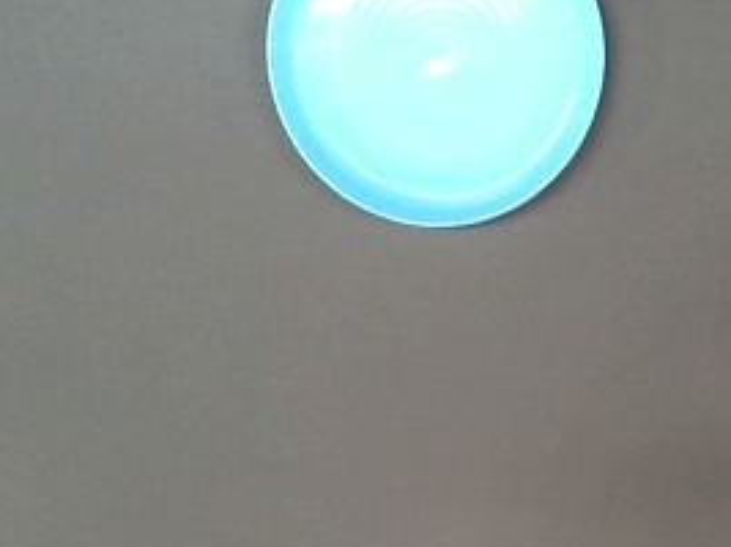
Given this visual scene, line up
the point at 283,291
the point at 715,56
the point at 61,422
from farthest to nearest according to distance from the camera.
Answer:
the point at 61,422
the point at 283,291
the point at 715,56

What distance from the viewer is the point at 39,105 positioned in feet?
2.19

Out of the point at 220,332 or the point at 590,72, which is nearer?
the point at 590,72

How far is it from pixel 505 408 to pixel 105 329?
0.25 metres

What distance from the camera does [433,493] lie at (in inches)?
25.52

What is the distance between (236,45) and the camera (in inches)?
24.97

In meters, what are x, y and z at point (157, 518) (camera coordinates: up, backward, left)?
(-0.155, -0.692, 0.128)

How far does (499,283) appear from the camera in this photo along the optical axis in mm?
619

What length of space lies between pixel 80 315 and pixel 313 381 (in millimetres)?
146

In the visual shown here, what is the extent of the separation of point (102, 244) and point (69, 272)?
2.7 centimetres

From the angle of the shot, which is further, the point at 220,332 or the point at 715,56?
the point at 220,332

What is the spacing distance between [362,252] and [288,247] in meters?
0.04

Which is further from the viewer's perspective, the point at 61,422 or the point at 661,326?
the point at 61,422

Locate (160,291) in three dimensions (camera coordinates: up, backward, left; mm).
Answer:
(-12, -668, 119)

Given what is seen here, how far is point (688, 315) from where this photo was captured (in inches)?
23.49

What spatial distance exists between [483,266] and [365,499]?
16.3 cm

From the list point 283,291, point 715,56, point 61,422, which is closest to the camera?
point 715,56

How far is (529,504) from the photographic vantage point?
2.084 feet

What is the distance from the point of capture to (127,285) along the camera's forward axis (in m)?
0.67

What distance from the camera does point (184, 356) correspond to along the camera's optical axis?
0.67 meters

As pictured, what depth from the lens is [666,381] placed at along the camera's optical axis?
1.985ft

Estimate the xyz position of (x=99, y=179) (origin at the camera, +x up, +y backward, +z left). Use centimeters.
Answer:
(5.3, -66.5, 15.1)

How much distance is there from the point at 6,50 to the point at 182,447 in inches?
9.88
